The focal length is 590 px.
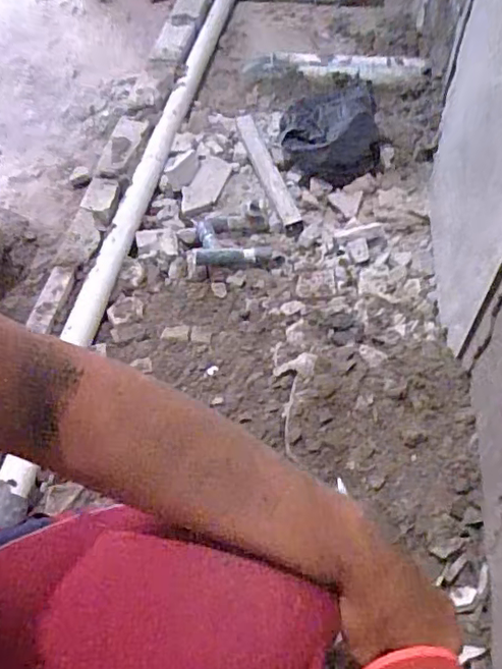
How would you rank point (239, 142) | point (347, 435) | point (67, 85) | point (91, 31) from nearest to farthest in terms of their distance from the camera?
point (347, 435) → point (239, 142) → point (67, 85) → point (91, 31)

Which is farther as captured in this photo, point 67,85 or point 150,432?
point 67,85

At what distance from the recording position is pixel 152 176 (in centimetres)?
123.2

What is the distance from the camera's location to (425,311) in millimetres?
988

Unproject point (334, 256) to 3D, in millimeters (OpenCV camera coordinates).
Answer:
(156, -147, 1095)

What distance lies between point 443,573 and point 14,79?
166.7 cm

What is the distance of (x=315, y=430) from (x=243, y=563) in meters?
0.397

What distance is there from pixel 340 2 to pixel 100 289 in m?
1.512

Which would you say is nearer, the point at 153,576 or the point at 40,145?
the point at 153,576

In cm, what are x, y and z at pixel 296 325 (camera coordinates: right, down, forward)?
(7.5, -1.6, 95.4)

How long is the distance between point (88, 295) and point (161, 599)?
2.256 feet

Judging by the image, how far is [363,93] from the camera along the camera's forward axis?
4.310 ft

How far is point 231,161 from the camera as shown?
1.288m

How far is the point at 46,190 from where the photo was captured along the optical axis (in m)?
1.264

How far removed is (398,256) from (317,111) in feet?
1.318

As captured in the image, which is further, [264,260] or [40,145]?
[40,145]

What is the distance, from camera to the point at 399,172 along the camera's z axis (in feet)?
4.205

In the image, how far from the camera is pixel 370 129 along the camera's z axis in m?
1.244

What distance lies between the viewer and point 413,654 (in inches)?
15.90

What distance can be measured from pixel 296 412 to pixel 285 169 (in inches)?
24.83

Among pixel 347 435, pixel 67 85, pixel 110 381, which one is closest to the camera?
pixel 110 381

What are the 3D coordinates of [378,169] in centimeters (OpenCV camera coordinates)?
(26.8, -34.8, 122.7)

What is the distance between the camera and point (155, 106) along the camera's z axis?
55.84 inches
